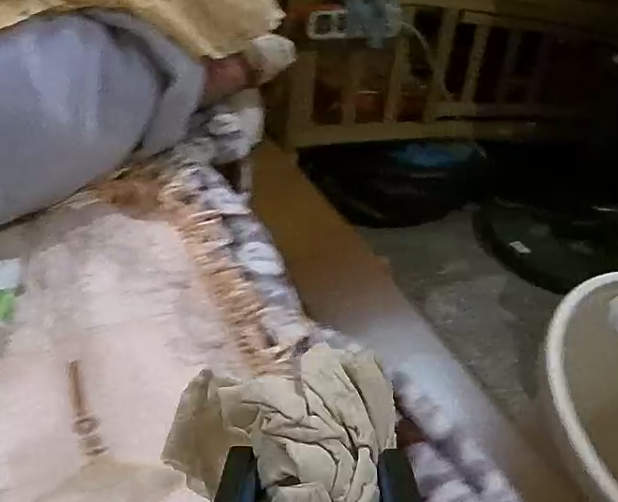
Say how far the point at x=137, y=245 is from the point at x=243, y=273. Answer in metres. 0.071
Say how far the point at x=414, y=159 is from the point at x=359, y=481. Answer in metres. 1.093
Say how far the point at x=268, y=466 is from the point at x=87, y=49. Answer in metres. 0.330
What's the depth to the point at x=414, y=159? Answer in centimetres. 115.5
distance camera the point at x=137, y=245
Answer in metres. 0.344
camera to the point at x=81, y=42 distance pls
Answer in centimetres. 34.6
